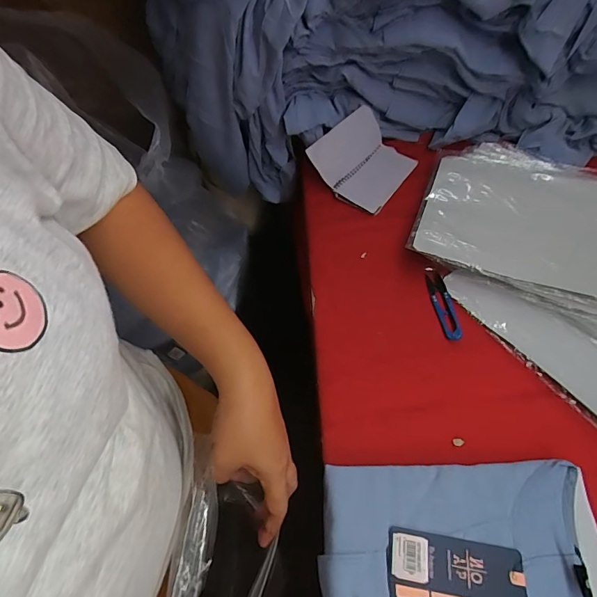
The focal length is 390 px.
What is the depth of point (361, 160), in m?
0.614
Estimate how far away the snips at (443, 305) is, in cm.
53.0
